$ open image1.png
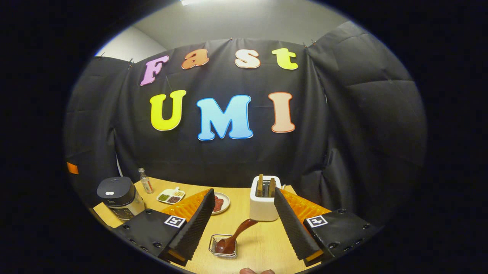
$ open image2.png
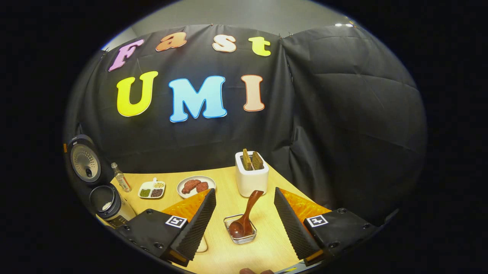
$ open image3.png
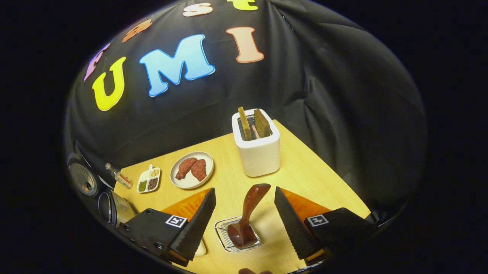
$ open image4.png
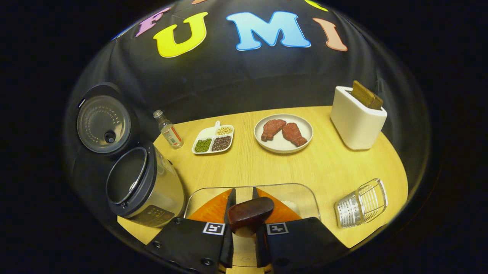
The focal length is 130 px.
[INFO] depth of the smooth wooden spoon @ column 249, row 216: 6.8 centimetres
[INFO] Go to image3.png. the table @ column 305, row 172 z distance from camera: 35.3 centimetres
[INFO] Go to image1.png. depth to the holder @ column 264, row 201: 37.3 centimetres
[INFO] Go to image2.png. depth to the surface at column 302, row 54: 65.9 centimetres
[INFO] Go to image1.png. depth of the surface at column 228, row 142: 76.5 centimetres
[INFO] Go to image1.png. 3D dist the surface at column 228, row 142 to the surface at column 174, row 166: 45.6 centimetres
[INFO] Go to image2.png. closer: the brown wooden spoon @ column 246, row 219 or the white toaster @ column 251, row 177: the brown wooden spoon
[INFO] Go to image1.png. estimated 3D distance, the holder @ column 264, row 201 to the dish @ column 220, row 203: 27.2 centimetres
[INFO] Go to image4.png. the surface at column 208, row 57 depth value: 41.7 centimetres
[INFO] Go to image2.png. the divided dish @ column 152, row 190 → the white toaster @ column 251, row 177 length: 54.1 centimetres
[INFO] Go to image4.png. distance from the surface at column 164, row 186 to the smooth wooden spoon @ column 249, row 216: 21.9 centimetres
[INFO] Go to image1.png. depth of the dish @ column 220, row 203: 52.5 centimetres
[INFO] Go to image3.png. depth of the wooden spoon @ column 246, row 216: 17.1 centimetres
